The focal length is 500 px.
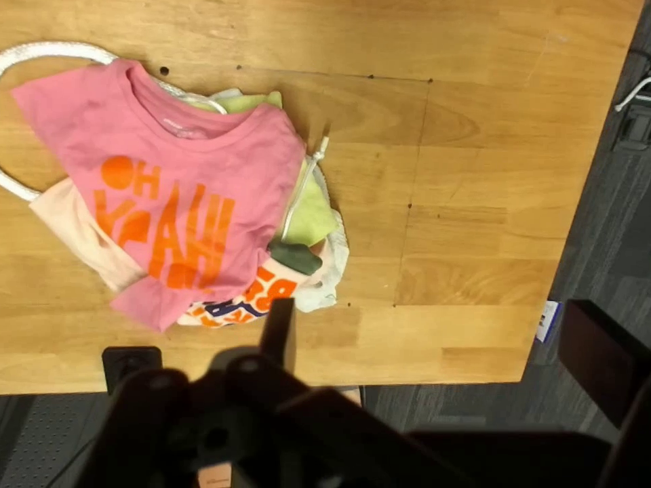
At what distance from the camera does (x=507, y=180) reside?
62.8 cm

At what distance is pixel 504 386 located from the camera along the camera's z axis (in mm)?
2091

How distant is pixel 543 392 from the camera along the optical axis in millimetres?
2119

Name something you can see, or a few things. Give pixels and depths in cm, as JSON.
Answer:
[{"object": "patterned garment", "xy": [266, 289], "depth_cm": 56.3}, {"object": "pink shirt", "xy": [185, 163], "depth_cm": 51.8}, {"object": "table", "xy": [477, 202], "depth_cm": 63.9}, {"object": "yellow-green cloth", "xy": [313, 217], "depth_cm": 54.0}]

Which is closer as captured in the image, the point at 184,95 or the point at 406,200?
the point at 184,95

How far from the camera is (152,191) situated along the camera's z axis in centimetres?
53.4

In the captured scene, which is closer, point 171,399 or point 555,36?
point 171,399

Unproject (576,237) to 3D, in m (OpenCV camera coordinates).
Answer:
(0.928, -0.024, 1.820)

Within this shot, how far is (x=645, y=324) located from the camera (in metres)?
2.036

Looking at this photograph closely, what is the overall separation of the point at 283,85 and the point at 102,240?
0.944ft

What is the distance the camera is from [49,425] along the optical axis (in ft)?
4.849

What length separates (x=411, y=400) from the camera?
2.071 metres

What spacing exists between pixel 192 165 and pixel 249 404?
1.460 feet

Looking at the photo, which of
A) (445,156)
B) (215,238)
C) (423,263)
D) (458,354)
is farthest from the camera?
(458,354)

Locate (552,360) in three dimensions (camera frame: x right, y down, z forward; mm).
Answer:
(938, 481, 2036)

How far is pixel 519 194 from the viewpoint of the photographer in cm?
63.8

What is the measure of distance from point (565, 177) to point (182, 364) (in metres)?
0.579

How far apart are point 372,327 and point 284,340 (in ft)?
1.969
